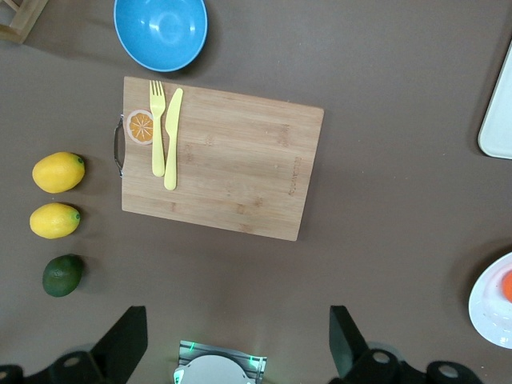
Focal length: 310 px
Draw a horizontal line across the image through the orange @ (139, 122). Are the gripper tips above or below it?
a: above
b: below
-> b: below
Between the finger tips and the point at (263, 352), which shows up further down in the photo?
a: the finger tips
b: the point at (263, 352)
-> b: the point at (263, 352)
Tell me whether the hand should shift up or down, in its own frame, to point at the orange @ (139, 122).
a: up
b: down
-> a: up
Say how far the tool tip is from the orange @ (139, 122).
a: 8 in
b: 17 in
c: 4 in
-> b: 17 in
